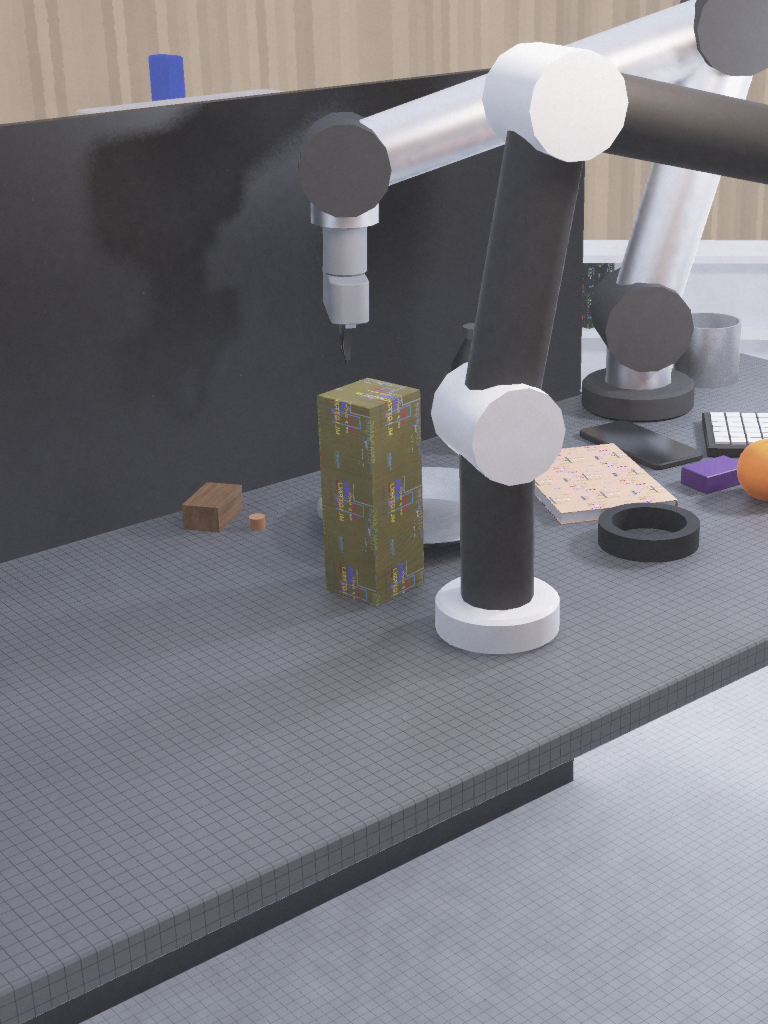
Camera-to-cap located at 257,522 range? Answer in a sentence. The cap located at 257,522 appears at a camera distance of 1.61m.
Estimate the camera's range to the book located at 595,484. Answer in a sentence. From the look of it, the book located at 595,484 is 1.67m from the camera.
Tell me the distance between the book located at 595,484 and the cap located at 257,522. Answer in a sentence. As the crow flies, the book located at 595,484 to the cap located at 257,522 is 0.38m.
